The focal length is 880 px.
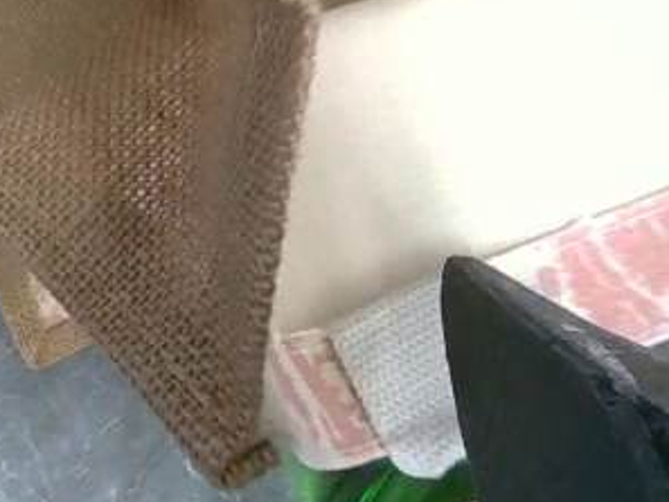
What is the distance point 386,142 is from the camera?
0.209m

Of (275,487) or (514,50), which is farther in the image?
(275,487)

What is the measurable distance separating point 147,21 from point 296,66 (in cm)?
6.8

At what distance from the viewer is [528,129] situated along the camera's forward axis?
0.721ft

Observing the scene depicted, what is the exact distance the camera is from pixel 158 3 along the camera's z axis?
16.8cm

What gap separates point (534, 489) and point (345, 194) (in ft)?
0.337

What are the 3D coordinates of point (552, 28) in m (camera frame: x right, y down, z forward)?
(0.053, -0.055, 0.220)

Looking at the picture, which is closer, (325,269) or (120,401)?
(325,269)

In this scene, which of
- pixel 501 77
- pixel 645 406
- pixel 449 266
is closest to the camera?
pixel 645 406

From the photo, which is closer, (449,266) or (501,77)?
(449,266)

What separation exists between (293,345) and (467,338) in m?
0.061

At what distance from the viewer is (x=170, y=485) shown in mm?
326

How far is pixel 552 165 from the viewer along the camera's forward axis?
8.74 inches

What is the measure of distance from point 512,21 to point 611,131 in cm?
3.7

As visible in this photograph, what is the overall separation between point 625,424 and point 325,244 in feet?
0.386

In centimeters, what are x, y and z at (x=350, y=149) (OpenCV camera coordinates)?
(0.3, -2.4, 20.7)

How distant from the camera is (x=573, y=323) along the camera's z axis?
12.0 centimetres

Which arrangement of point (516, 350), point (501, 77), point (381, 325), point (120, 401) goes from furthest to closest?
1. point (120, 401)
2. point (501, 77)
3. point (381, 325)
4. point (516, 350)

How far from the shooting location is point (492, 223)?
214 mm

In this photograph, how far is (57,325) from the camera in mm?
313

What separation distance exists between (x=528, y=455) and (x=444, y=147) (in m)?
0.108

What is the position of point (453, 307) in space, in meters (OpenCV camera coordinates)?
(0.019, 0.009, 0.148)

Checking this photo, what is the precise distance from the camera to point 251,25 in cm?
12.5
